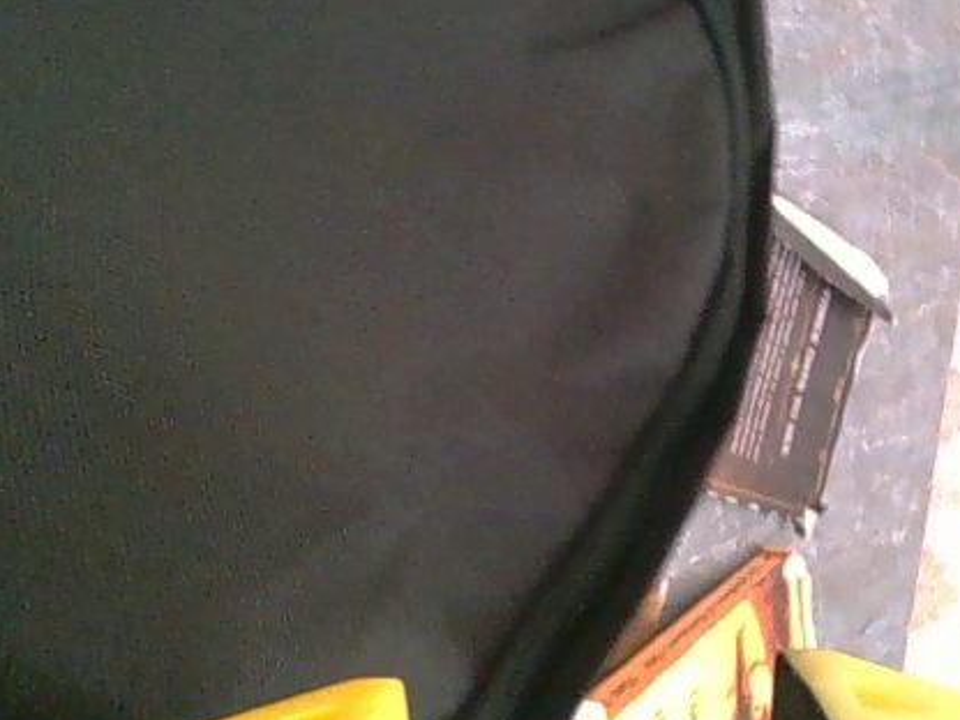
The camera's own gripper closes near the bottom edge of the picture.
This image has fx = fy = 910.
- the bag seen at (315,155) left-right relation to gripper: Left.
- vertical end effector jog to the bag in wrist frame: Up: 0.04 m.
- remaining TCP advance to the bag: 0.09 m.
